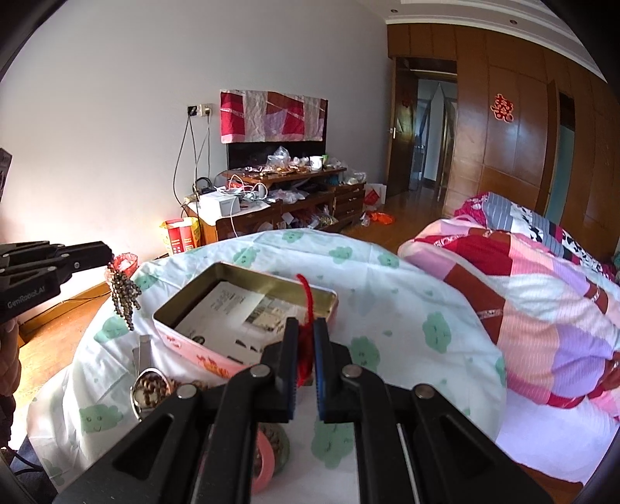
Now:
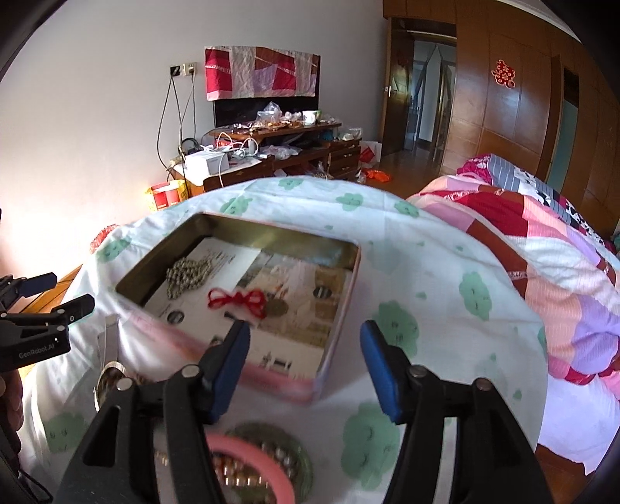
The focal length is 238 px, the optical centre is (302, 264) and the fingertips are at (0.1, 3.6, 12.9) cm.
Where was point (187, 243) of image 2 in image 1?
[207, 284]
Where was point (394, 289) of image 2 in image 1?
[366, 327]
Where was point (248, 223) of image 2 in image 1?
[255, 273]
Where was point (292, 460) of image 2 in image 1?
[276, 438]
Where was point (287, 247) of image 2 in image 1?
[285, 294]
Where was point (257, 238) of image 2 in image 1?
[262, 285]
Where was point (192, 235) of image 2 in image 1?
[211, 279]
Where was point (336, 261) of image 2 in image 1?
[321, 306]
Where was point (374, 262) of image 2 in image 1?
[354, 306]
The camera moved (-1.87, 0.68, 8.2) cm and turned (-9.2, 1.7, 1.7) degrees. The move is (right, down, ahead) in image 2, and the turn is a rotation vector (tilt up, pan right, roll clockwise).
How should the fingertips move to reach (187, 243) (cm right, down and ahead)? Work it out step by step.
Same point in image 1: (207, 284)
Lens distortion: too large to triangulate
Depth by eye ≈ 26.5 cm
Right of the camera ≈ -14.1 cm
Down from the camera ≈ -2.5 cm
Offset = (right, down, depth) − fingertips = (-14.1, -2.5, 26.5) − (0.1, 3.6, 12.9) = (-14.2, -6.1, 13.6) cm
Between the fingers? no
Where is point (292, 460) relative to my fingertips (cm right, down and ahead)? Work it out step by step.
Same point in image 1: (276, 438)
Lens distortion: large, but it mostly cancels out here
With the camera's turn undone = (276, 438) rotated by (9.2, -1.7, -1.7) degrees = (276, 386)
Disparity in y = 386 − 460 = -74 px
Pixels from centre = 386 − 264 = 122 px
Depth = (focal length × move down − pixels from centre × move ahead) ÷ disparity = (238 × 0.68 − 122 × 8.2) ÷ (-74) = (161.84 − 1000.4) ÷ (-74) = -838.56 ÷ (-74) = 11.3 cm
Right of the camera ≈ -0.7 cm
Down from the camera ≈ 12.5 cm
Offset = (right, down, depth) − fingertips = (-0.7, 12.5, 11.3) − (0.1, 3.6, 12.9) = (-0.8, 8.9, -1.6) cm
Between the fingers? no
